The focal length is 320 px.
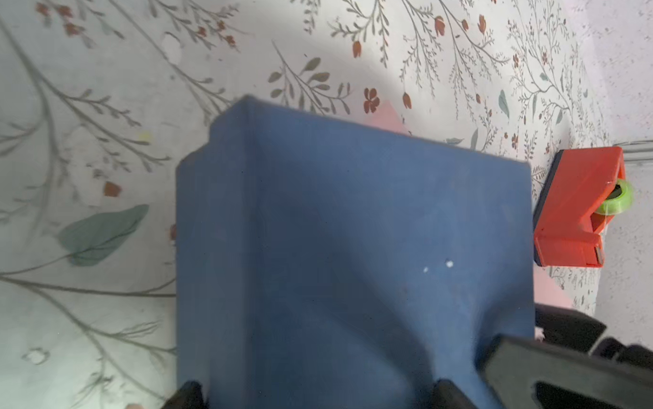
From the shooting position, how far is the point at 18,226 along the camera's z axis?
0.355 ft

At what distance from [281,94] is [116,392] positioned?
0.471 feet

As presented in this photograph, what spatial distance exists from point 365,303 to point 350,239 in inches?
0.64

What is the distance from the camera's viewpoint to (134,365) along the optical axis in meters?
0.129

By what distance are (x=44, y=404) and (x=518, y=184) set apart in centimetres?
19.3

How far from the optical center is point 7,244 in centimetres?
10.6

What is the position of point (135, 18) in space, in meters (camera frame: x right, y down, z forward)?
(-0.075, -0.068, 0.128)

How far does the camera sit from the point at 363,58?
20.4 centimetres

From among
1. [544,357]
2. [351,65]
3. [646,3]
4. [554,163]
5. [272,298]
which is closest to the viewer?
[272,298]

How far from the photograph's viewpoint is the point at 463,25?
0.272 m

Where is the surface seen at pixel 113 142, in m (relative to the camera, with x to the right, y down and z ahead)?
(-0.082, -0.022, 0.124)

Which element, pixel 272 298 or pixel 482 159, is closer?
pixel 272 298

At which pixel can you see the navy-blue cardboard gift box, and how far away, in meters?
(350, 249), 0.081 meters

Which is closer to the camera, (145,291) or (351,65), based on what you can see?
(145,291)

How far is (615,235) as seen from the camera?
704 millimetres

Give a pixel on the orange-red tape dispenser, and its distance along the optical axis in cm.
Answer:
(579,209), 38.9 cm

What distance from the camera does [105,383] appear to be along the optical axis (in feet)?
0.404

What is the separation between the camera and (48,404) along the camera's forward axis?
113 mm

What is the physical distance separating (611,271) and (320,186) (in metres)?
0.871
